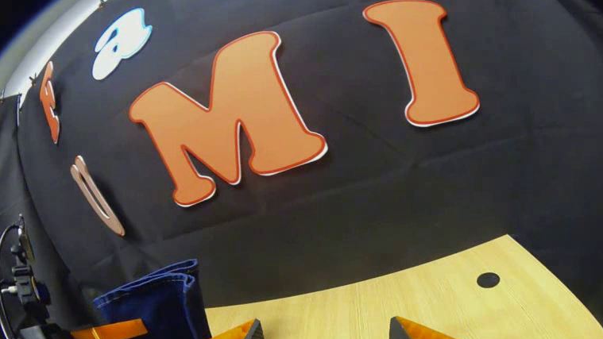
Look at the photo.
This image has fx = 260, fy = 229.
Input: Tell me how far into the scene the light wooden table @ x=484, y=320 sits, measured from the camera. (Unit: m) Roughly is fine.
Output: 0.30 m
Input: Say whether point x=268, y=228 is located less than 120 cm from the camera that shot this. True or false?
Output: True
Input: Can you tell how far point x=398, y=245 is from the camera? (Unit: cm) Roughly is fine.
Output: 54 cm
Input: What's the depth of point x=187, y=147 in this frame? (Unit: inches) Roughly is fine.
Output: 19 in
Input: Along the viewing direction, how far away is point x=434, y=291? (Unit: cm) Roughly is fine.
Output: 45 cm
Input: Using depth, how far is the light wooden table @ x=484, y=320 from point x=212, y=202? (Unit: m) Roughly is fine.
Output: 0.63 m
